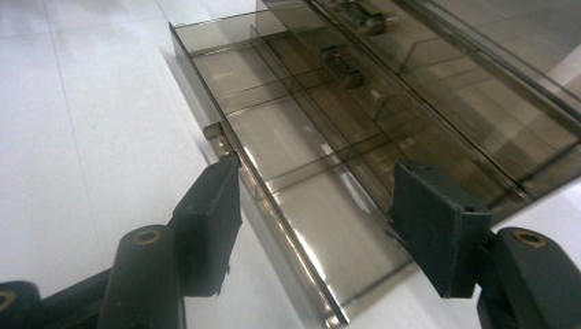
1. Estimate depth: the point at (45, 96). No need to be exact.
8 in
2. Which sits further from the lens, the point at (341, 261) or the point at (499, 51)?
the point at (341, 261)
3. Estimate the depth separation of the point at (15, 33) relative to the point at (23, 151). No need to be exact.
2 in
